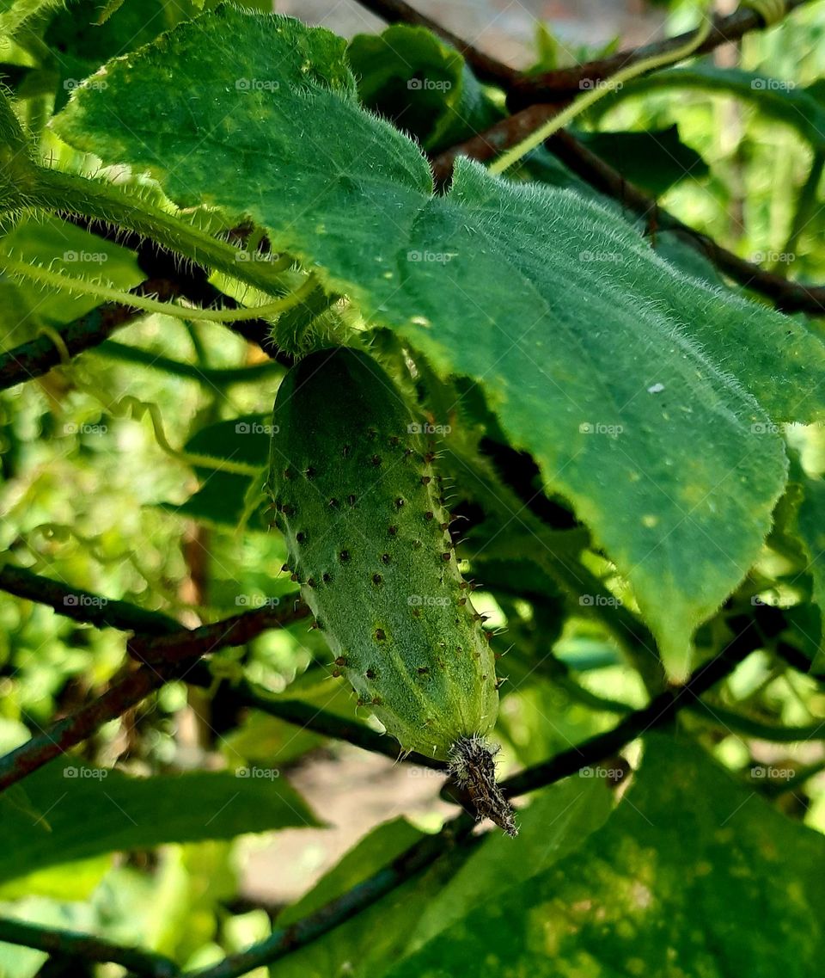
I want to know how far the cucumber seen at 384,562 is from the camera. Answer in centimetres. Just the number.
27.9

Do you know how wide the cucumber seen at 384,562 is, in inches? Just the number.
1.1

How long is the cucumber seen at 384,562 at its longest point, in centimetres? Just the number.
9.2

